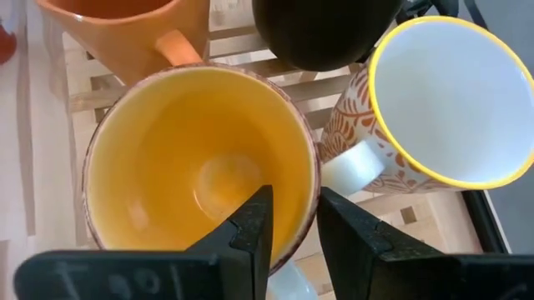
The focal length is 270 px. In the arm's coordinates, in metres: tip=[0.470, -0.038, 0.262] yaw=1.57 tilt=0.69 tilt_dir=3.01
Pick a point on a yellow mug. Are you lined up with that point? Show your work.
Yellow mug: pixel (192, 167)
Spot straight below the gripper: (296, 196)
Gap right in the image ≈ -0.050 m
Gap up in the image ≈ 0.022 m
Image right, in the arm's axes = (cos(yaw), sin(yaw)) = (cos(1.57), sin(1.57)) = (0.001, 1.000)
Image up, in the arm's axes = (-sin(yaw), cos(yaw)) = (-1.000, 0.001)
Move = gap right · image right + gap up · image up = -0.050 · (0.001, 1.000) + 0.022 · (-1.000, 0.001) = (-0.022, -0.050) m
Goal = tip + move = (0.470, -0.038) + (-0.022, -0.050) = (0.448, -0.088) m
Length of the move = √((-0.022)² + (-0.050)²) = 0.055 m
Lined up (within 0.02 m)? 0.055 ≥ 0.02, so no
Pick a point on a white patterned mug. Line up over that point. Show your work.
White patterned mug: pixel (451, 99)
Spot straight below the gripper: (296, 196)
Gap right in the image ≈ 0.091 m
Gap up in the image ≈ 0.057 m
Image right, in the arm's axes = (cos(yaw), sin(yaw)) = (cos(1.57), sin(1.57)) = (0.001, 1.000)
Image up, in the arm's axes = (-sin(yaw), cos(yaw)) = (-1.000, 0.001)
Move = gap right · image right + gap up · image up = 0.091 · (0.001, 1.000) + 0.057 · (-1.000, 0.001) = (-0.057, 0.091) m
Goal = tip + move = (0.470, -0.038) + (-0.057, 0.091) = (0.413, 0.053) m
Length of the move = √((-0.057)² + 0.091²) = 0.107 m
Already lined up (within 0.02 m)? 0.107 ≥ 0.02, so no
